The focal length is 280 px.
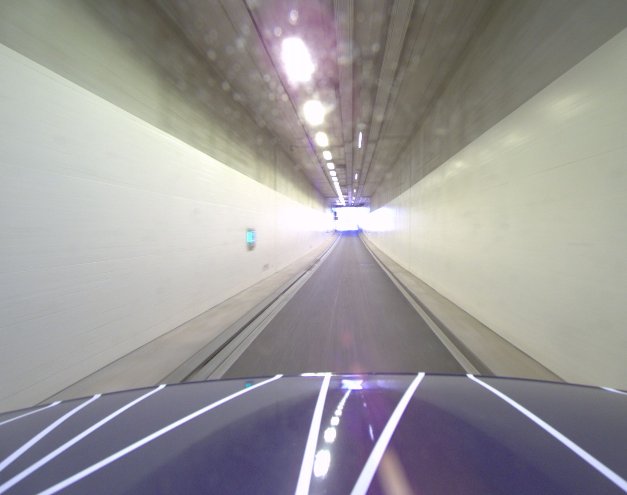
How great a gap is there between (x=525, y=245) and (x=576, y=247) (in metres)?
0.74

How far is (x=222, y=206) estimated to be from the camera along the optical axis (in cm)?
611

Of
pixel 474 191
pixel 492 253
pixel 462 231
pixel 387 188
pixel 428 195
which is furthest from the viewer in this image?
pixel 387 188

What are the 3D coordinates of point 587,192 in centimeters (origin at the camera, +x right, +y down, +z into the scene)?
(238, -48, 225)

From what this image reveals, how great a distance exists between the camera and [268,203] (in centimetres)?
931

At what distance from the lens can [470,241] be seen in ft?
15.1

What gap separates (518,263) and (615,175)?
148 cm

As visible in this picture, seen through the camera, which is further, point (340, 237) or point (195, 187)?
point (340, 237)

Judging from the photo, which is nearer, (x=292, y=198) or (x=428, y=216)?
(x=428, y=216)

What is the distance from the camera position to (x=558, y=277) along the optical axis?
2620 mm

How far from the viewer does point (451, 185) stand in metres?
5.42

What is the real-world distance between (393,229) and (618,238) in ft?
37.8

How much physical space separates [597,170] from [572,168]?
0.27 meters

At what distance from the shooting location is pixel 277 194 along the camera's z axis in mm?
10341

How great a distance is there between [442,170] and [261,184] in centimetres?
525

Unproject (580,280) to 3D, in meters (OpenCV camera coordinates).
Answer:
(2.38, 0.30, 2.35)

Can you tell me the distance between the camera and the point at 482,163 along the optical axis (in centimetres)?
410

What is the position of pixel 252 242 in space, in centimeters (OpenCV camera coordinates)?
(-169, -14, 780)

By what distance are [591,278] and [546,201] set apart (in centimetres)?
90

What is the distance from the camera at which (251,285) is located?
7.89 meters

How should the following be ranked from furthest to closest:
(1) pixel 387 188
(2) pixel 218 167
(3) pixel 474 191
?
1. (1) pixel 387 188
2. (2) pixel 218 167
3. (3) pixel 474 191

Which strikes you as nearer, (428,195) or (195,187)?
(195,187)

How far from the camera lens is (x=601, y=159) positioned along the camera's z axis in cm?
210
